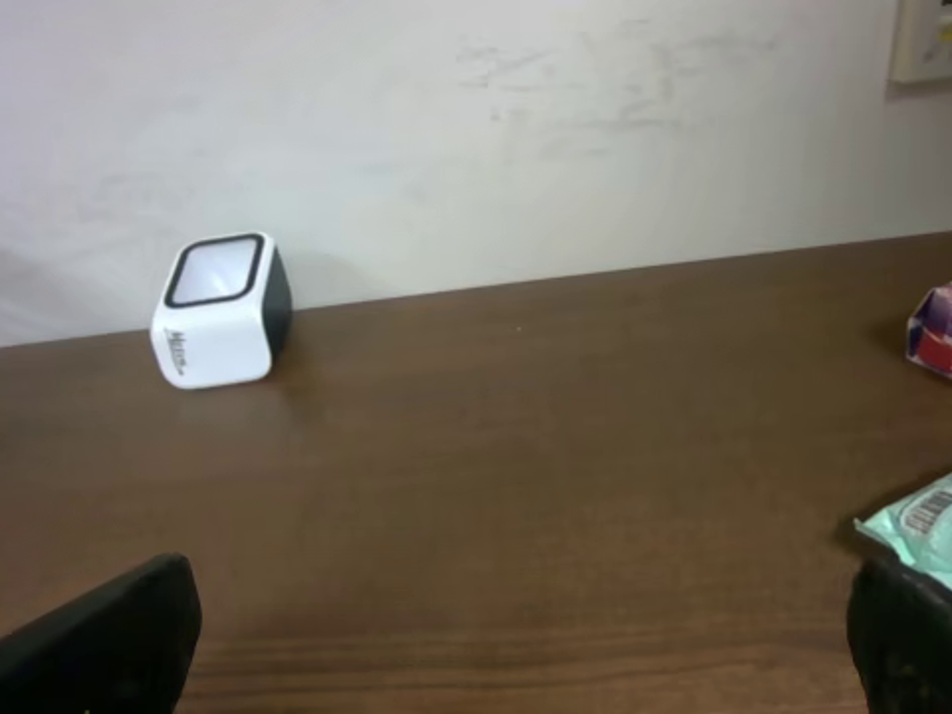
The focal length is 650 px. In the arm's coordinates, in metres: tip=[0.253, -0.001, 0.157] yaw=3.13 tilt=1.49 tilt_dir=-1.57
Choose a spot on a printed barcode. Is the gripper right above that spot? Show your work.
Printed barcode: at (923, 516)
Where the gripper would land: below the picture
Error right in the picture ≈ 0.157 m
Error up in the picture ≈ 0.141 m
Picture right, in the arm's axes = (cos(yaw), sin(yaw)) = (cos(3.13), sin(3.13)) = (-1.000, 0.012)
Picture up, in the arm's axes = (-sin(yaw), cos(yaw)) = (-0.012, -1.000)
Move = error right × picture right + error up × picture up = 0.157 × (-1.000, 0.012) + 0.141 × (-0.012, -1.000) = (-0.159, -0.139) m
New position = tip + move = (0.253, -0.001) + (-0.159, -0.139) = (0.094, -0.140) m
Distance to move = √((-0.159)² + (-0.139)²) = 0.211 m
Lined up (within 0.02 m)? 0.211 ≥ 0.02, so no
